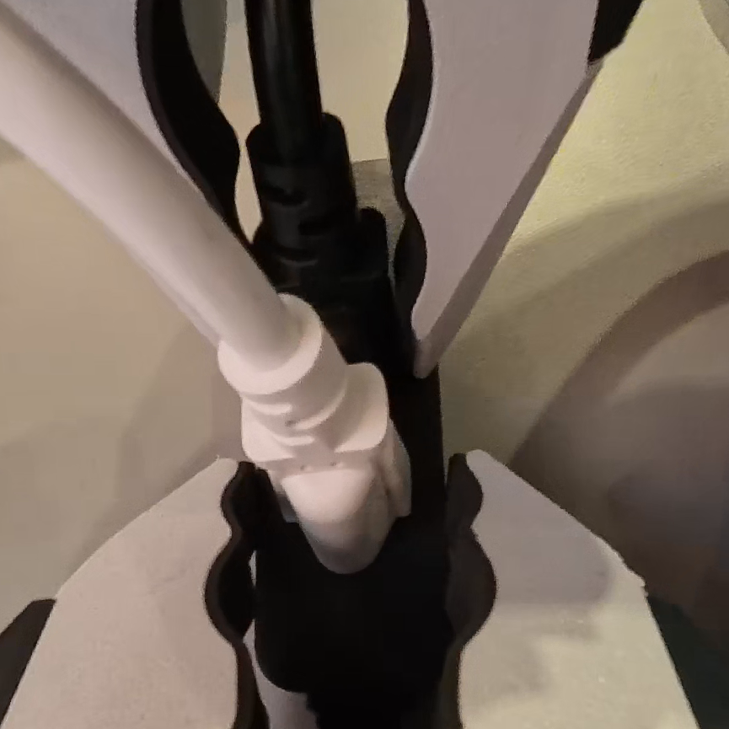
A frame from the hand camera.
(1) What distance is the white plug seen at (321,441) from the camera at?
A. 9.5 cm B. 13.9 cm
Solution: A. 9.5 cm
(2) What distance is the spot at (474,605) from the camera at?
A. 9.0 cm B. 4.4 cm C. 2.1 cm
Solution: A. 9.0 cm
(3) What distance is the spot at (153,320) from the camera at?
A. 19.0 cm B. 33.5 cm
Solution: A. 19.0 cm
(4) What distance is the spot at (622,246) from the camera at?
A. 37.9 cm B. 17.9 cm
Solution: B. 17.9 cm
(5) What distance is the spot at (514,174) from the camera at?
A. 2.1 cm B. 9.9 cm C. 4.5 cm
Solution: B. 9.9 cm
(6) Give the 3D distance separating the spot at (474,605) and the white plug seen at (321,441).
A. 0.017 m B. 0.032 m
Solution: B. 0.032 m
